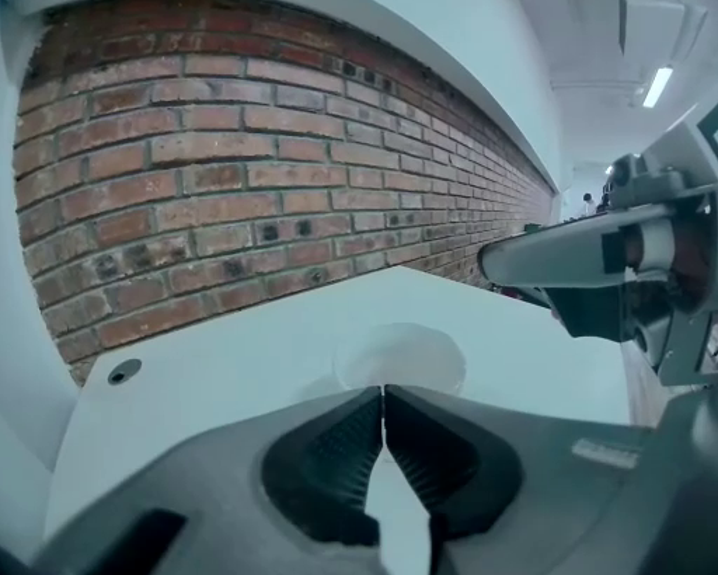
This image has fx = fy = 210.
If I'm looking through this camera, how far away is the spot at (x=292, y=279)?
Approximately 0.485 meters
which one closer to camera, the spot at (x=473, y=150) or the spot at (x=258, y=117)?
The spot at (x=258, y=117)
Need depth of the spot at (x=264, y=171) from the camera.
Approximately 0.385 meters
Is the spot at (x=258, y=215) less than 0.2 meters away from where the picture was taken? (yes/no)
No
How far off is the spot at (x=449, y=184) from whoever took this picture?
Approximately 0.765 meters
The spot at (x=337, y=156) is how far from the camera?
Approximately 0.468 meters
